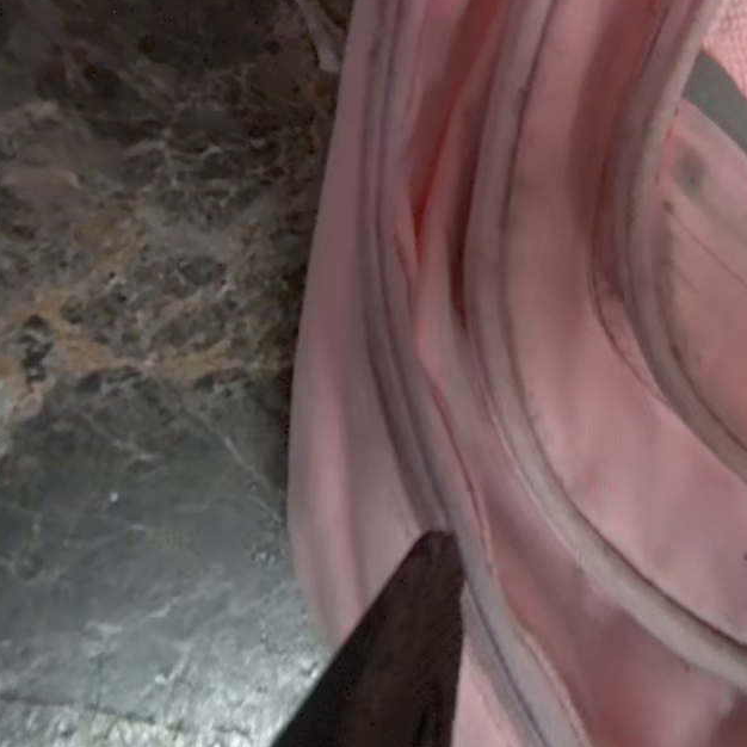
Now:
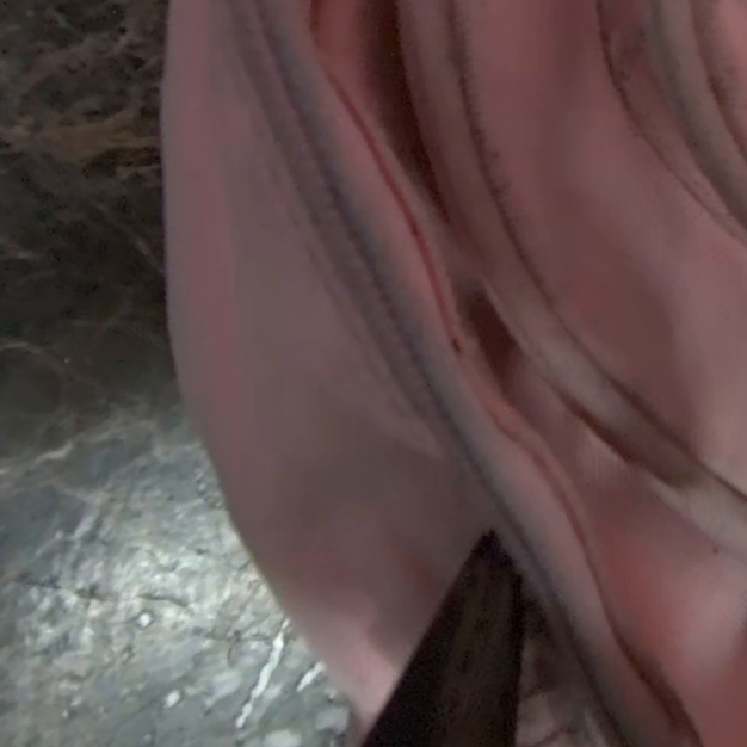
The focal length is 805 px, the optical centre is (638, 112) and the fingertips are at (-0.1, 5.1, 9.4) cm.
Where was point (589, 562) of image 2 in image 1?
[570, 694]
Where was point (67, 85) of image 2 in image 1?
[183, 326]
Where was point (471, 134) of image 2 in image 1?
[515, 381]
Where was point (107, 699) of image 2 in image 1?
out of view
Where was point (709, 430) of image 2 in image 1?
[678, 575]
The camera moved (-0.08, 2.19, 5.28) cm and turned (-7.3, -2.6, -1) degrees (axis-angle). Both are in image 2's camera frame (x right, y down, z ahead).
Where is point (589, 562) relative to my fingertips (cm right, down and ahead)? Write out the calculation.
In image 1: (570, 694)
Lens distortion: small, but non-square pixels can throw off triangulation
Depth ≈ 9.0 cm
Right of the camera ≈ -0.6 cm
Down from the camera ≈ 4.7 cm
From the fingertips = (right, down, depth) - fingertips = (-0.6, 4.7, 9.0) - (-0.1, 5.1, 9.4) = (-0.5, -0.4, -0.4) cm
If I closed now, would that point be between the fingertips? yes
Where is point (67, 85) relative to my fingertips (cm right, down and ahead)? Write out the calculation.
In image 1: (183, 326)
Lens distortion: small
Corrected for the turn = (183, 326) rotated by (7.3, 2.6, 1) degrees = (238, 208)
Shift in x = 238 - 67 = 171 px
Pixels from centre = 238 - 638 = -400 px
Depth = (focal length * move right - pixels from centre * move ahead) / shift = (805 * (-0.08) - (-400) * 5.28) / 171 = (-64.4 - (-2112)) / 171 = 2047.6 / 171 = 12.0 cm
Right of the camera = (x - centre x) * depth / focal length = (67 - 638) * 12.0 / 805 = -8.5 cm
Down from the camera = (y - centre y) * depth / focal length = (85 - 112) * 12.0 / 805 = -0.4 cm
From the fingertips = (right, down, depth) - fingertips = (-8.5, -0.4, 12.0) - (-0.1, 5.1, 9.4) = (-8.4, -5.5, 2.6) cm
If I closed now, would that point be between the fingertips? no
